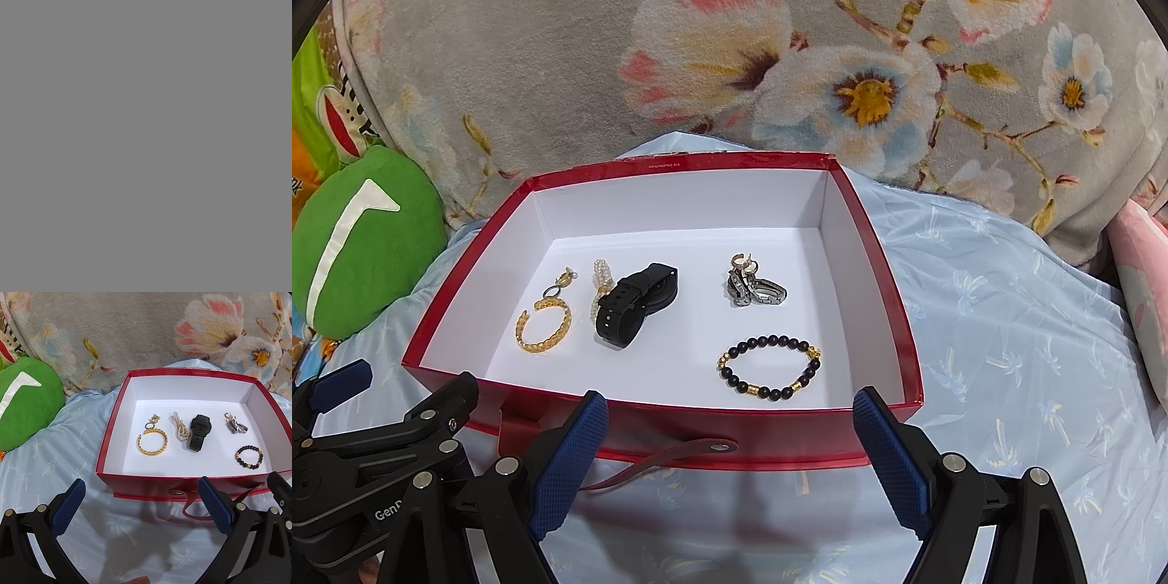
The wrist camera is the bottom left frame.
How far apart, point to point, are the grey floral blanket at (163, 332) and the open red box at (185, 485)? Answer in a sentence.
The distance is about 12.6 inches.

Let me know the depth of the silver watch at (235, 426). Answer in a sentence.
The depth is 10.2 inches.

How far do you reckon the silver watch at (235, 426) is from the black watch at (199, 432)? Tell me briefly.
Roughly 4.3 inches in a straight line.

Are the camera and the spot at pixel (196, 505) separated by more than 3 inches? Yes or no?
Yes.

